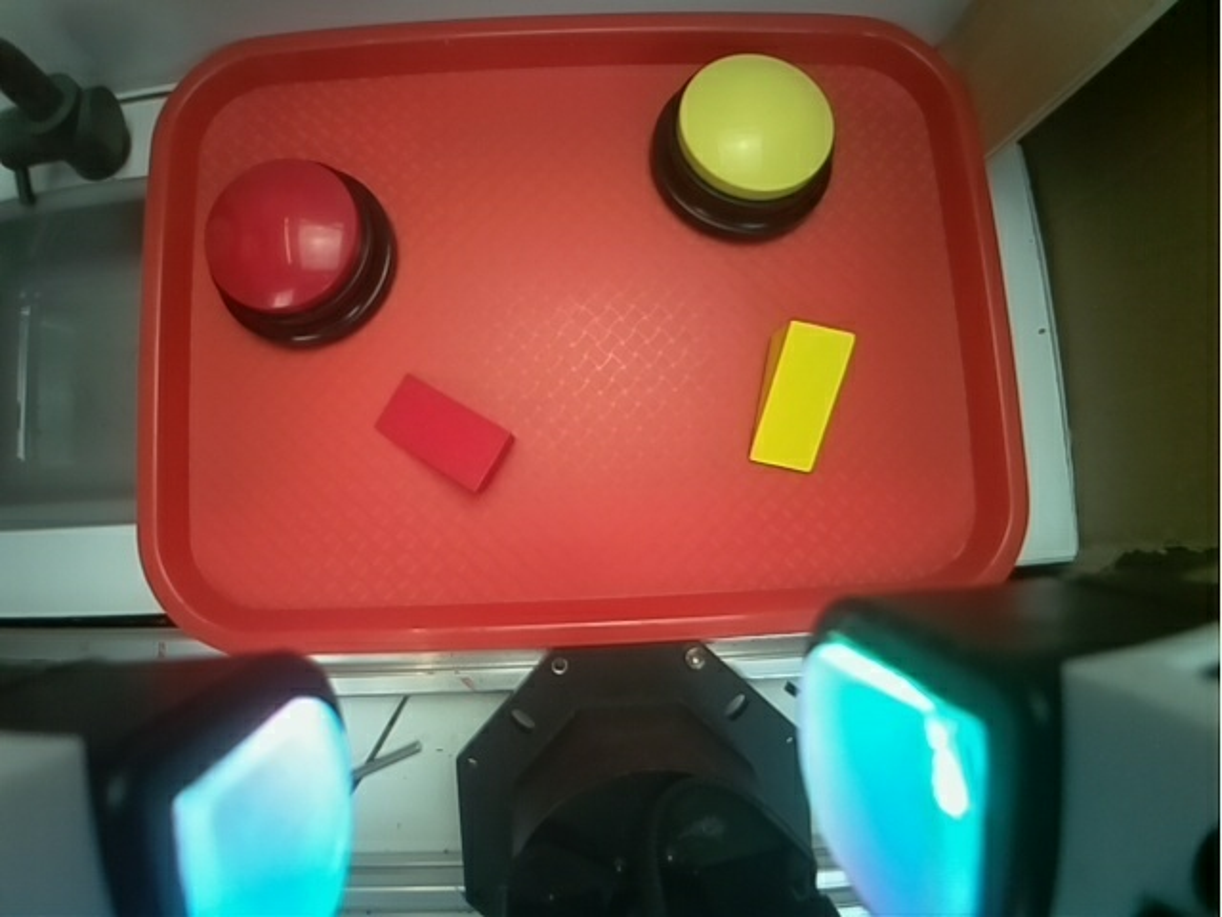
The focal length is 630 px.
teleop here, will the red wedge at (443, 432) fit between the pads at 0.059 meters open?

Yes

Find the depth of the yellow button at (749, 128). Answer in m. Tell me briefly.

The camera is separated from the yellow button at (749, 128) by 0.305 meters.

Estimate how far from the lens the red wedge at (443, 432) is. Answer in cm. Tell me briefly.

The range from the camera to the red wedge at (443, 432) is 31.2 centimeters.

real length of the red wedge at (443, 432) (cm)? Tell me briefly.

At full length, the red wedge at (443, 432) measures close to 6.5 centimeters.

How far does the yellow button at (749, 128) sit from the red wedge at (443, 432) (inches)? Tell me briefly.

Straight-line distance, the red wedge at (443, 432) to the yellow button at (749, 128): 8.4 inches.

